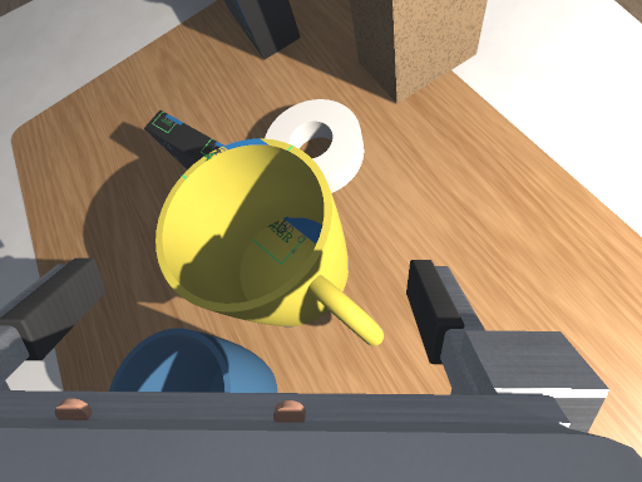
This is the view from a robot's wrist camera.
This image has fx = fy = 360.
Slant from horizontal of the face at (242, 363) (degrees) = 89
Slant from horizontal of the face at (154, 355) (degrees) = 89
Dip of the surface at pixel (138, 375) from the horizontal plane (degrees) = 89
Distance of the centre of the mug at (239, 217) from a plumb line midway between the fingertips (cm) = 5
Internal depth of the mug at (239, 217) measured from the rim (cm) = 8
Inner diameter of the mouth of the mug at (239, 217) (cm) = 8
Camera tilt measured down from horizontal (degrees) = 65
